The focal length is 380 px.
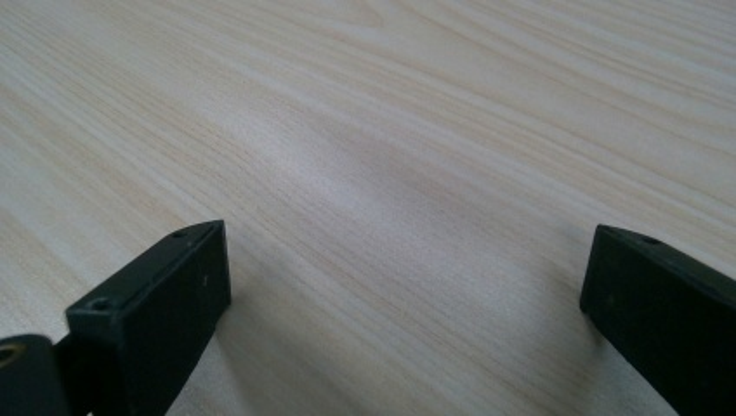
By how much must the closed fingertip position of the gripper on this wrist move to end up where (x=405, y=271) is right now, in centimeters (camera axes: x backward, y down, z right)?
(1.0, 1.1, 0.1)

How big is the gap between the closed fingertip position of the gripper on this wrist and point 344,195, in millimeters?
19

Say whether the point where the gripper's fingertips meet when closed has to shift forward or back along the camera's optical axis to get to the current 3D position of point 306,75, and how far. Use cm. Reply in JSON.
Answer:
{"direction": "forward", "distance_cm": 2.3}

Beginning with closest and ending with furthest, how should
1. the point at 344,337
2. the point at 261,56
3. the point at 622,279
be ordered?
the point at 622,279 < the point at 344,337 < the point at 261,56

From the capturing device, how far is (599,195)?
0.113 m

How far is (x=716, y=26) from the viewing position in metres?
0.147

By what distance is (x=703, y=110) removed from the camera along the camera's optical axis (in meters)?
0.128

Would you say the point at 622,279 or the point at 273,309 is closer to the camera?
the point at 622,279

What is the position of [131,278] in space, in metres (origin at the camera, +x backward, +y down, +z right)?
(-0.059, 0.011, -0.037)

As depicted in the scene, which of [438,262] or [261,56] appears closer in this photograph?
[438,262]

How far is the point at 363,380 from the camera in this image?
0.090m

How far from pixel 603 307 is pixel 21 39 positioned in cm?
21.3

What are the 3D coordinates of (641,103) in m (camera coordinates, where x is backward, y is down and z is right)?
(-0.129, -0.036, 0.095)

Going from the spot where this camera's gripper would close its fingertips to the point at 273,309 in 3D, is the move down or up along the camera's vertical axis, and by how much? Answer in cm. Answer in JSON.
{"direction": "down", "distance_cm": 2.0}

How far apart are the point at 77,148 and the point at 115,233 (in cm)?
3.7

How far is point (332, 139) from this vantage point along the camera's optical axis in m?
0.122

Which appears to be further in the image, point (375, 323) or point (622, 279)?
point (375, 323)

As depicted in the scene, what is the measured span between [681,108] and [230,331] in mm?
160

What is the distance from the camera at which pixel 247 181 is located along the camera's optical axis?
0.115 meters

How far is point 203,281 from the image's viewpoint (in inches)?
2.87

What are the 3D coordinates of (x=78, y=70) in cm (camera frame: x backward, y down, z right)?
(-13.7, -5.0, -10.6)

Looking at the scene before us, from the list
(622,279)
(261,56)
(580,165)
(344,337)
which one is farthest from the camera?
(261,56)

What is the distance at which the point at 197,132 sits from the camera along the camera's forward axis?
0.406 feet

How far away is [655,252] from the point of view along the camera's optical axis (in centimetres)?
6.7

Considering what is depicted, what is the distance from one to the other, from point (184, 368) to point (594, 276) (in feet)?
0.276

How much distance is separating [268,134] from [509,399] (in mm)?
102

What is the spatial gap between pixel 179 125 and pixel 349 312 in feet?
0.277
